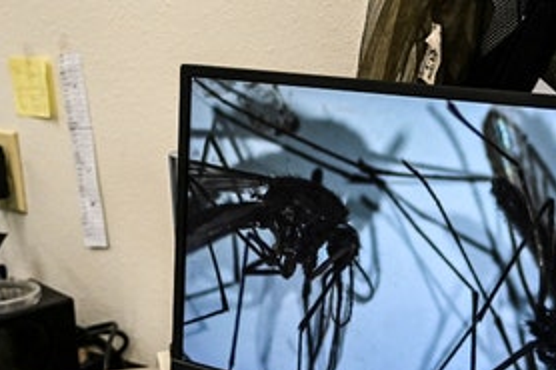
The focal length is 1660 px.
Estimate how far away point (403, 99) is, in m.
1.297
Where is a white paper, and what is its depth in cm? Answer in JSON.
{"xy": [83, 151], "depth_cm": 179.2}
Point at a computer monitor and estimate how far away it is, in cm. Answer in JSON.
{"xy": [459, 279], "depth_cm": 129.3}
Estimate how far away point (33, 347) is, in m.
1.719
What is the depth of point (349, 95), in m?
1.324
